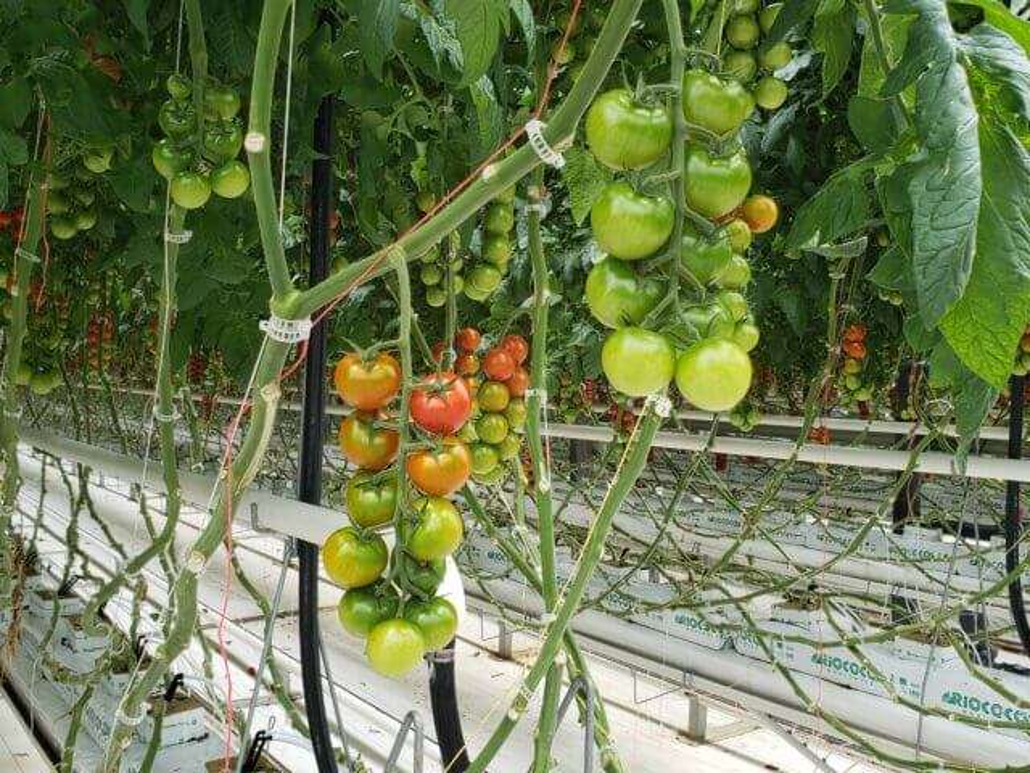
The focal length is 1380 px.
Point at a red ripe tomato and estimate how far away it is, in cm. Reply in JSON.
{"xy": [440, 467], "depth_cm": 115.9}
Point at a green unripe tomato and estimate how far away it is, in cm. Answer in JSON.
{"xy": [626, 131], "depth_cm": 100.0}
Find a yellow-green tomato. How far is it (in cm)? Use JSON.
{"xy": [638, 361], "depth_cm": 98.8}
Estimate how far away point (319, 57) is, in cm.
165.2
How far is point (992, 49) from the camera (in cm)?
101.7
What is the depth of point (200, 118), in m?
1.500
